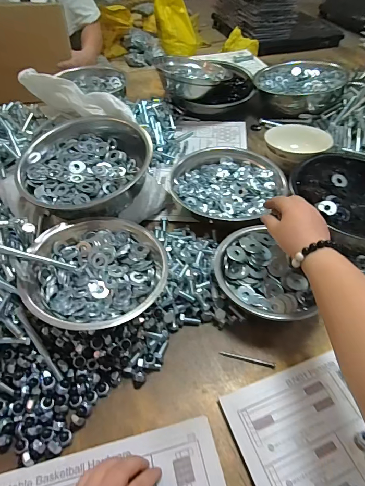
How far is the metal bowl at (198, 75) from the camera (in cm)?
83.4
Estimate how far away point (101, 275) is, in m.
0.39
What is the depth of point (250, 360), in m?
0.43
